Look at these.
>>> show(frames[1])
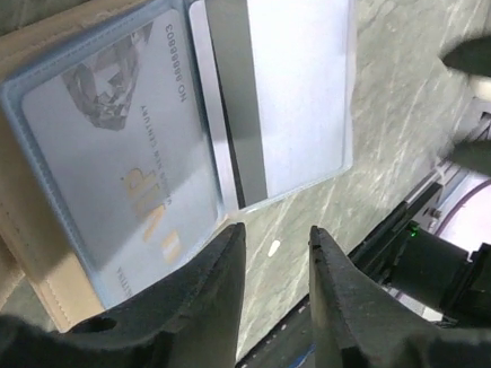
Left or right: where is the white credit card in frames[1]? left
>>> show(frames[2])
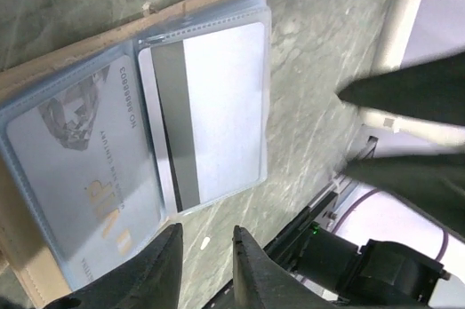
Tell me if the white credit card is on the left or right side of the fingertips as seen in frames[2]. left
